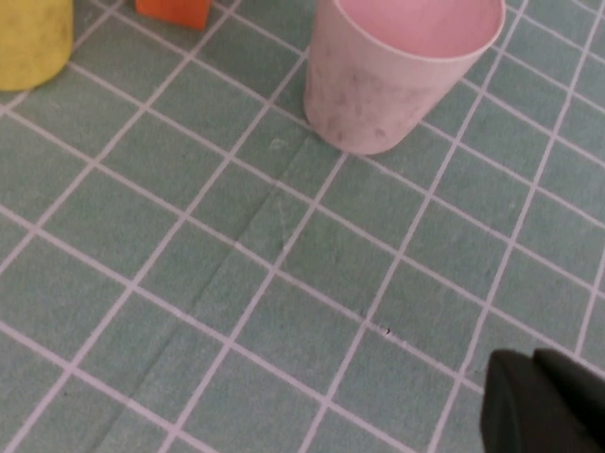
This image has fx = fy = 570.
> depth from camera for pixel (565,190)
323 millimeters
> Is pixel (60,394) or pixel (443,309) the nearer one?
Pixel (60,394)
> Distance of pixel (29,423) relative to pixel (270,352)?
97 millimeters
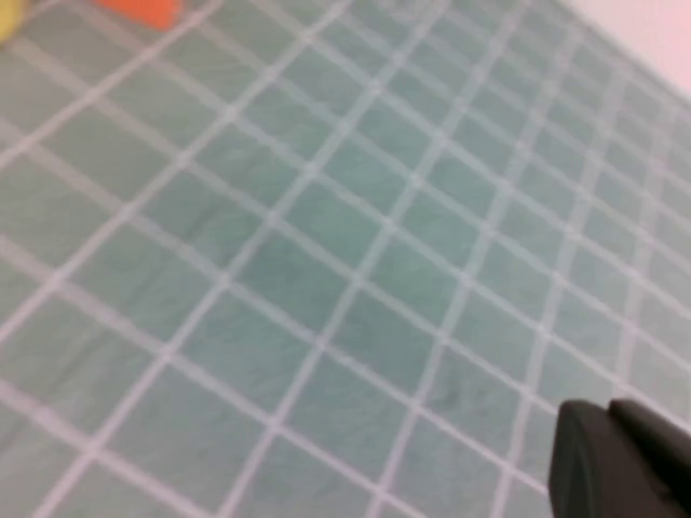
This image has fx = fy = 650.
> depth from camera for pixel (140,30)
325 millimeters
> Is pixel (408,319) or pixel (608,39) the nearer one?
Pixel (408,319)
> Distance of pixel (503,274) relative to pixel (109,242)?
198 millimeters
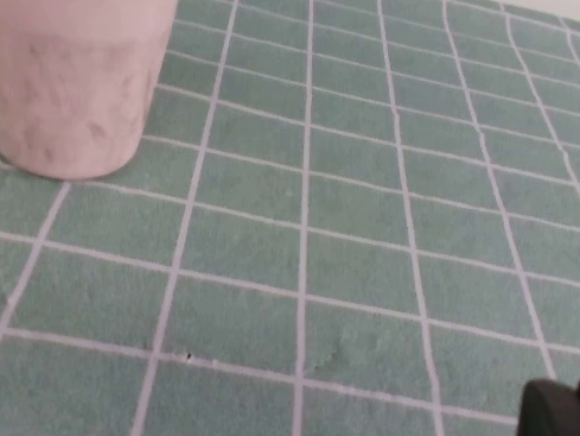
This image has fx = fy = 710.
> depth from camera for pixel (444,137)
395 millimeters
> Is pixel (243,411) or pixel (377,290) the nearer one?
Pixel (243,411)
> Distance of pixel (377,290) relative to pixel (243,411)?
84 millimeters
